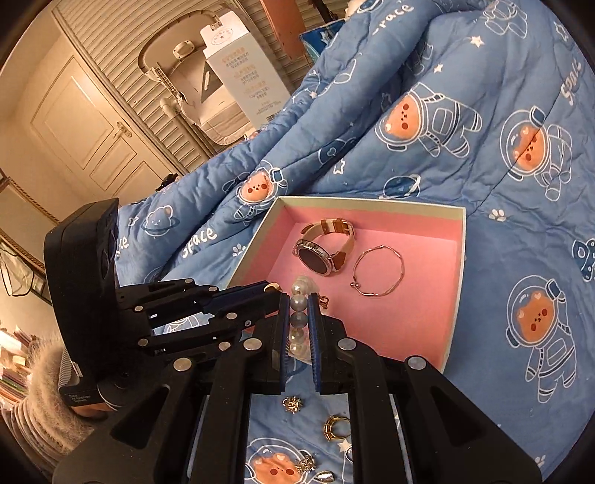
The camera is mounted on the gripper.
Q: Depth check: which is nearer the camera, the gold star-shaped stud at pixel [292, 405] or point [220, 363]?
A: point [220, 363]
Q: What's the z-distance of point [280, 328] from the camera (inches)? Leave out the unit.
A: 3.6
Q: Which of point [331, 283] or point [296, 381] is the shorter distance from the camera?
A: point [296, 381]
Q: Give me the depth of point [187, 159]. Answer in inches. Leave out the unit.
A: 49.7
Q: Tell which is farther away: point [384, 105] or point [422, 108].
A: point [384, 105]
